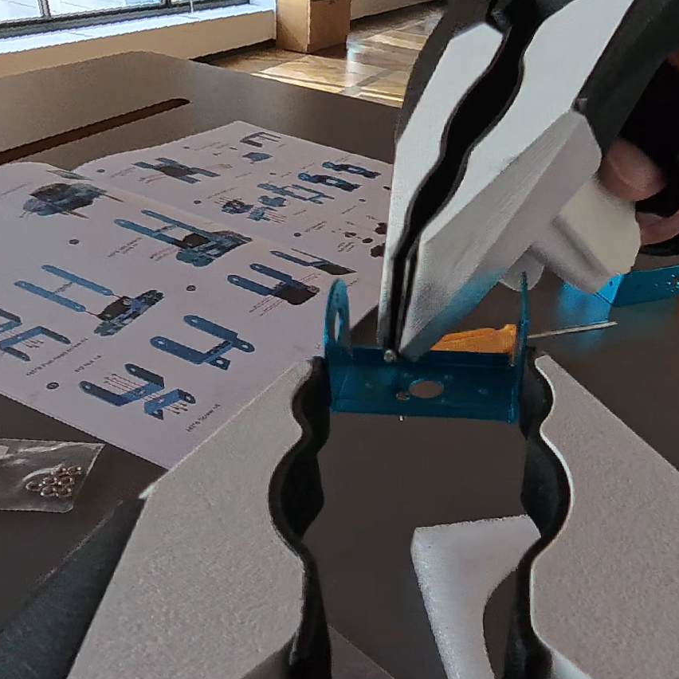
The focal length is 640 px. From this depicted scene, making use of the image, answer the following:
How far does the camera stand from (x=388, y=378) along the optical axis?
15.0 centimetres

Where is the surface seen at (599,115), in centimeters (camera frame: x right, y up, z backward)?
(5.9, 4.8, -14.1)

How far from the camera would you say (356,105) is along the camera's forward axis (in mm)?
793

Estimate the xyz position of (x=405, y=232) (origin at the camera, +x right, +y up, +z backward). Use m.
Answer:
(0.018, 0.024, -0.158)

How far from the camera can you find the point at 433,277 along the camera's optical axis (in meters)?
0.15

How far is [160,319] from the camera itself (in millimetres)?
366

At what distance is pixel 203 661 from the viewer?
6.9 cm

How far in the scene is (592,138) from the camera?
14.2 centimetres

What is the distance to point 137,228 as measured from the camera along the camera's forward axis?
43.6 centimetres

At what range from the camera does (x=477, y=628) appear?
0.20 meters

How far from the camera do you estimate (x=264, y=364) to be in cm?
33.7
